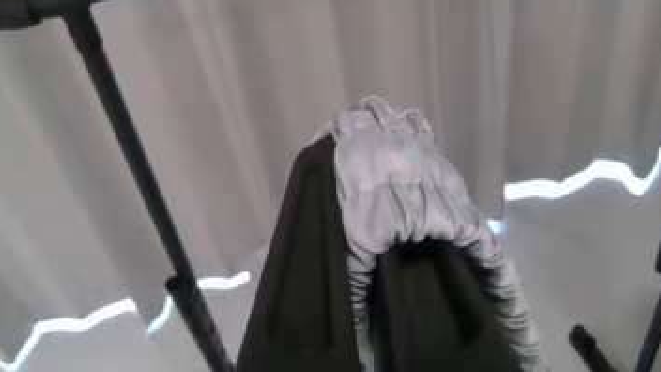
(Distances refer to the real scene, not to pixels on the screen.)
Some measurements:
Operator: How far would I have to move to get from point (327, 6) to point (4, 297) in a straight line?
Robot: 3 feet.
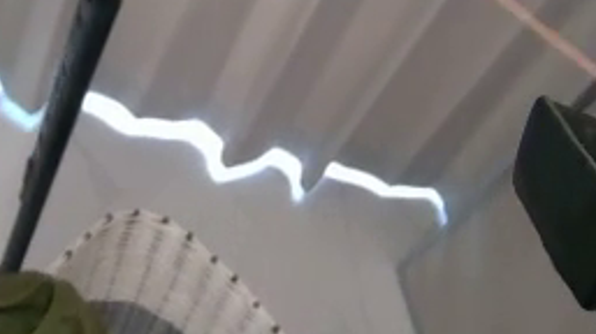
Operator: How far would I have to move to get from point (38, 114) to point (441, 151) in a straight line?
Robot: 3 feet.
